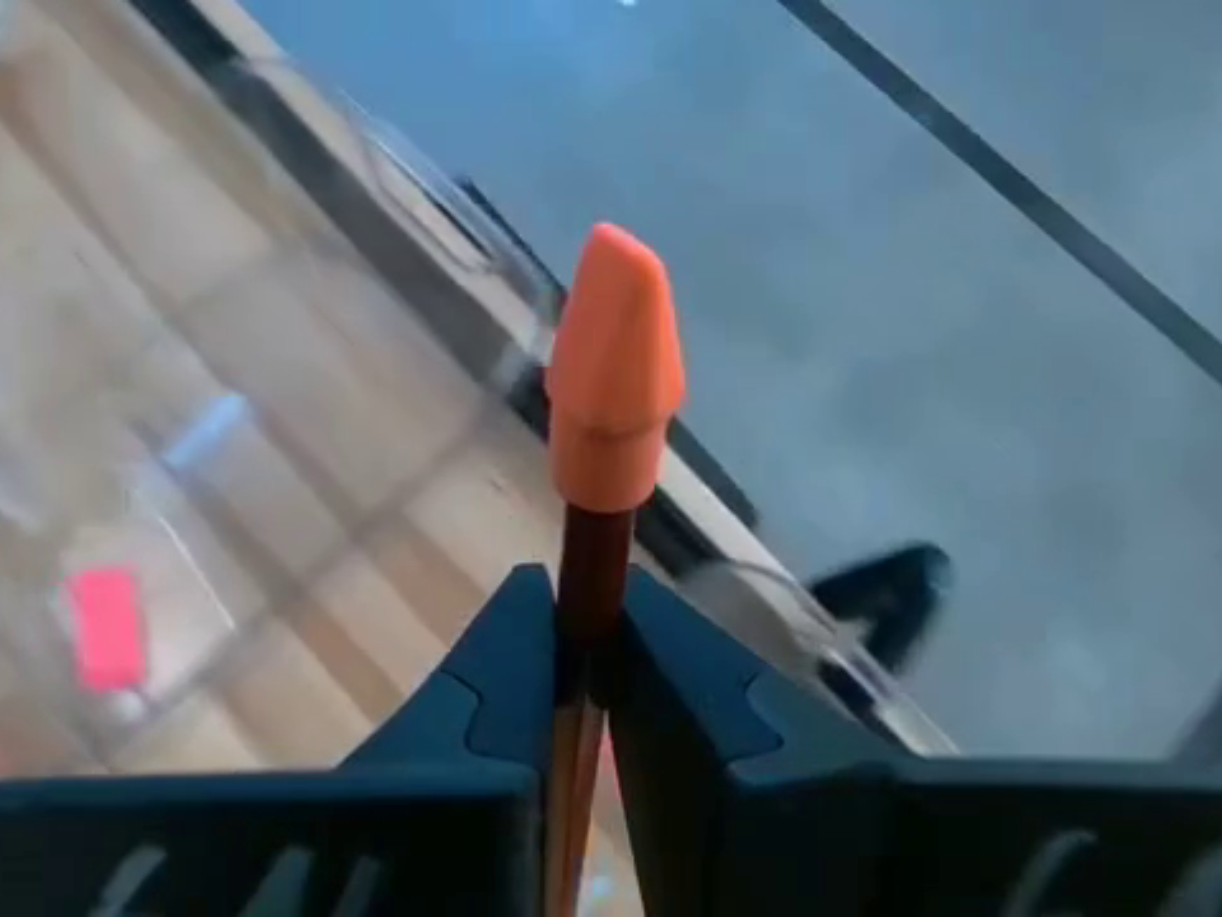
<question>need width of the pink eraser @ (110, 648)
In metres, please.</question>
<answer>0.027 metres</answer>
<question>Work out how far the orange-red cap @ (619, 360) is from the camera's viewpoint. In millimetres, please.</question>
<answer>79 millimetres</answer>
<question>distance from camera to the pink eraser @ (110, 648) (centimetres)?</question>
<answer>34.8 centimetres</answer>
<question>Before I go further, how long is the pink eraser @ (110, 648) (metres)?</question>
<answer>0.051 metres</answer>
